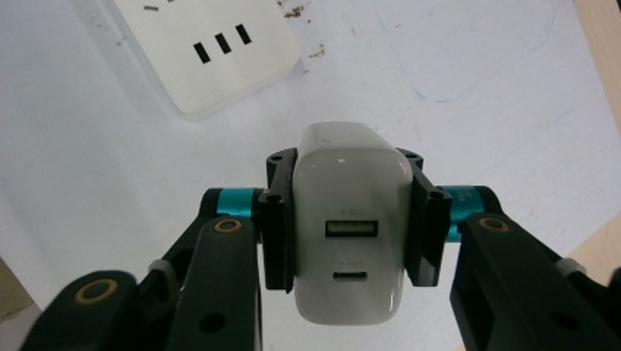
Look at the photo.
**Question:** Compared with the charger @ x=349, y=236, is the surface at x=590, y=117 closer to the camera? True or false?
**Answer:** False

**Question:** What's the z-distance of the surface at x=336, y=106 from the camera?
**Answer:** 24.1 cm.

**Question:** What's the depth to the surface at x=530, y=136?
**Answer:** Somewhere near 29.2 cm.

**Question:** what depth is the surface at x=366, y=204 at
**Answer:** It's 8.8 cm away.

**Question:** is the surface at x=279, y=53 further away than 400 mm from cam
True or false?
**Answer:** False

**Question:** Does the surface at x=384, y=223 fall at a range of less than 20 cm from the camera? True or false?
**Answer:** True

